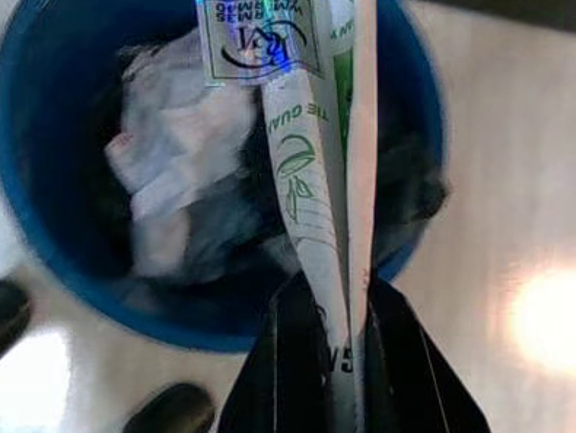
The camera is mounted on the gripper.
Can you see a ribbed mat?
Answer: nope
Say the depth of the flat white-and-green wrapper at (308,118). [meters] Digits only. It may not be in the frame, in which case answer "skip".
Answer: 0.10
